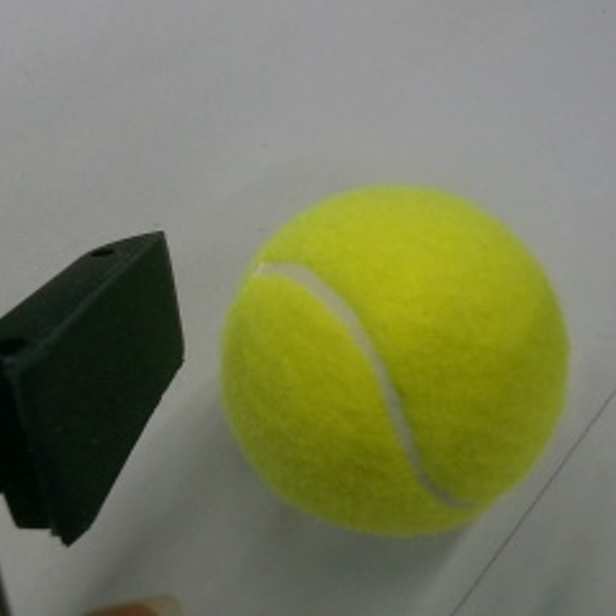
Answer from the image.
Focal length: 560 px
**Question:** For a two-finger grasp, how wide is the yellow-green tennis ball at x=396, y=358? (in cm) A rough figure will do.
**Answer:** 6cm.

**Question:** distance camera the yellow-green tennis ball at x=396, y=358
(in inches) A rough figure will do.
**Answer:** 3in.

